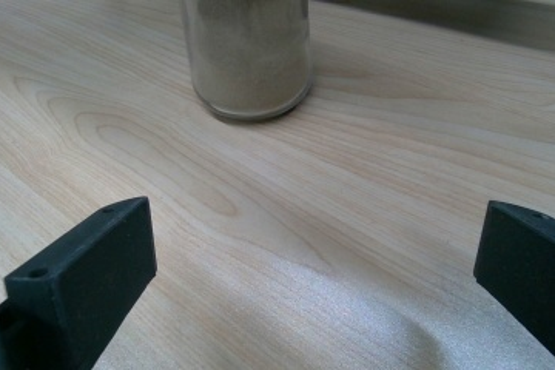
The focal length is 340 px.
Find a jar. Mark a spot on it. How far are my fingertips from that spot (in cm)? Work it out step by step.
Where the fingertips would meet: at (309, 204), depth ≈ 11.2 cm
Jar: at (245, 34), depth ≈ 12.8 cm
Ahead = object depth - fingertip depth = 12.8 - 11.2 = 1.6 cm
Right of the fingertips ≈ -2.3 cm
Down from the fingertips ≈ -6.4 cm
Distance = √(ahead² + right² + down²) = √(1.6² + (-2.3)² + (-6.4)²) = 7.0 cm
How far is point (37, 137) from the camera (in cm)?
15.3
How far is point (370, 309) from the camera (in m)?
0.10
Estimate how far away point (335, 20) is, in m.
0.21
